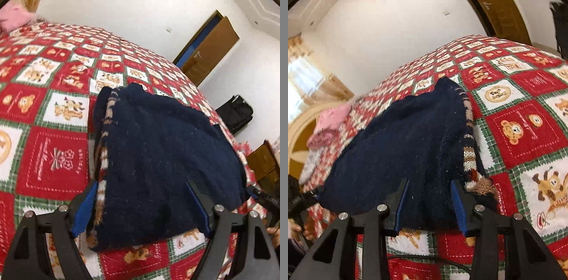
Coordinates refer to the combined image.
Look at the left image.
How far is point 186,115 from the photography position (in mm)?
291

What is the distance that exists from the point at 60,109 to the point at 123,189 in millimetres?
159

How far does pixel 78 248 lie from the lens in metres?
0.08

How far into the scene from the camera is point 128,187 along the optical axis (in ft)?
0.37

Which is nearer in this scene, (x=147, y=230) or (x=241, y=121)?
(x=147, y=230)

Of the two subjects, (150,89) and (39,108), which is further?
(150,89)

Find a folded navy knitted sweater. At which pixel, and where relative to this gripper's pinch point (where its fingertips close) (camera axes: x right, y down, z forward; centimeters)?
[162,155], offset (2.9, -2.1, 4.2)

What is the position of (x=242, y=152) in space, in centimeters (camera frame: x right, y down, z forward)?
(133.4, 13.7, 131.9)

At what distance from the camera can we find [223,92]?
6.818ft

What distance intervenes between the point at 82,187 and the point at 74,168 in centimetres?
2.5

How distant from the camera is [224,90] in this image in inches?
81.19

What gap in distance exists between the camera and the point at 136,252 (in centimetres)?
10.6

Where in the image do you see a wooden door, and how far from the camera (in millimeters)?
(209, 47), 1709 millimeters

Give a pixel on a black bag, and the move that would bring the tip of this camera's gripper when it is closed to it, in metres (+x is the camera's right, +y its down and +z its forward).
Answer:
(237, 112), offset (1.581, -0.516, 1.558)

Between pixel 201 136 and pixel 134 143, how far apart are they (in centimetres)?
20.0

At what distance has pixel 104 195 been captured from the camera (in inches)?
3.84

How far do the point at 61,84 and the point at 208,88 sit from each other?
2.91 m

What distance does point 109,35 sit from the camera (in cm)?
85.0

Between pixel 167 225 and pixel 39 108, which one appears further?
pixel 39 108

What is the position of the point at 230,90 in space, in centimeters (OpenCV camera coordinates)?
(169.4, -95.6, 192.7)
